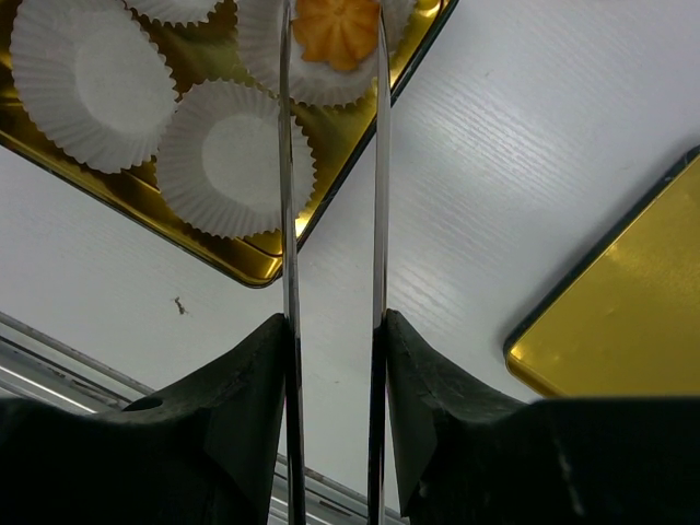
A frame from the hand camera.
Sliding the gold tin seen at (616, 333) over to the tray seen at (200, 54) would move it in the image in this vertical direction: up.
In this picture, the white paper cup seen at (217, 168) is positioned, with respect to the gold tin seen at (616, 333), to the left.
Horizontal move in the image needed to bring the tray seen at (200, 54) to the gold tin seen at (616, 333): right.
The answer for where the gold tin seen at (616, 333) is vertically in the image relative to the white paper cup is down.
